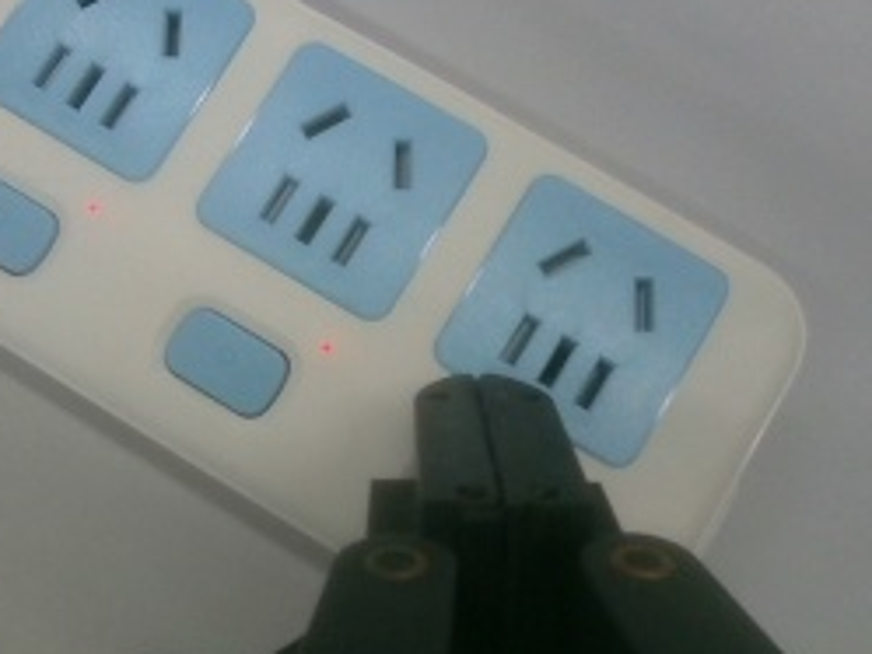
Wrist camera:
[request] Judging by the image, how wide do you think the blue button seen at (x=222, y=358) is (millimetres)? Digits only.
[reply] 11
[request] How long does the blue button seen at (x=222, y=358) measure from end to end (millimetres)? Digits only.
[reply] 18
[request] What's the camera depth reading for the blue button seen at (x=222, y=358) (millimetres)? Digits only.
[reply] 113
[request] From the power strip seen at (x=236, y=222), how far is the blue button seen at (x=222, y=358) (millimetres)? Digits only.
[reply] 21
